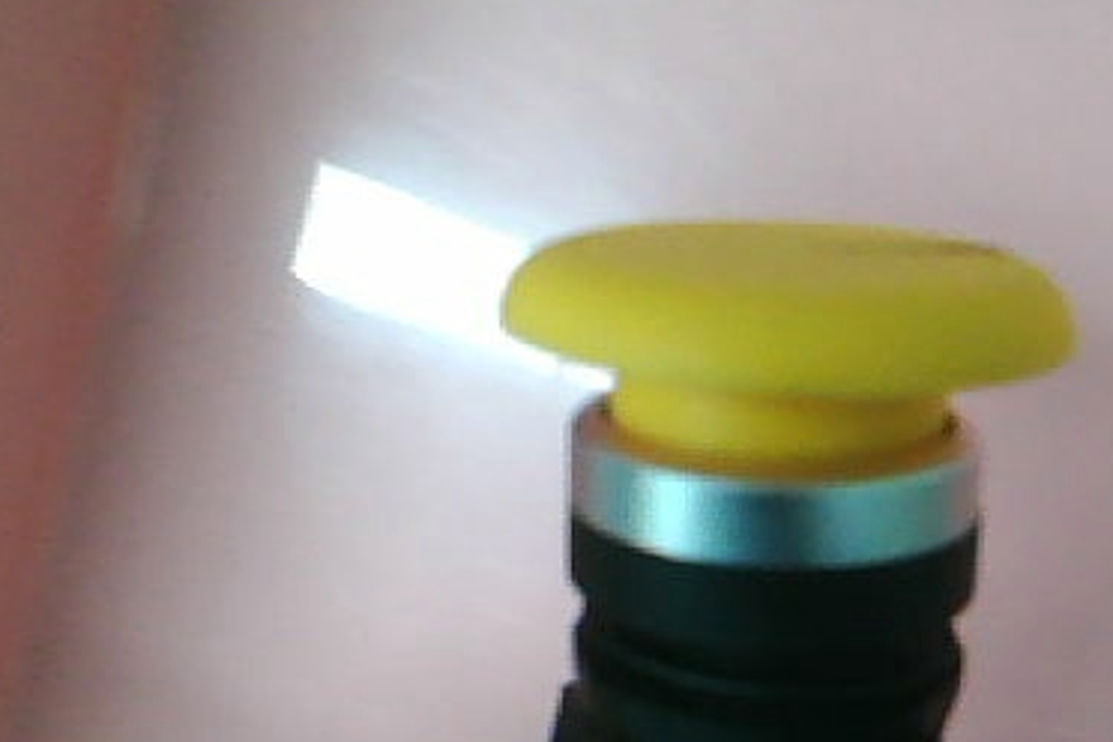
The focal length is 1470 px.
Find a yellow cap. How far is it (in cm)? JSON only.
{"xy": [767, 342], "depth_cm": 8.8}
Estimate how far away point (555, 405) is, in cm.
19.0
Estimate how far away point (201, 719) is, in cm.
20.0
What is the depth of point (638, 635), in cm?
9.7
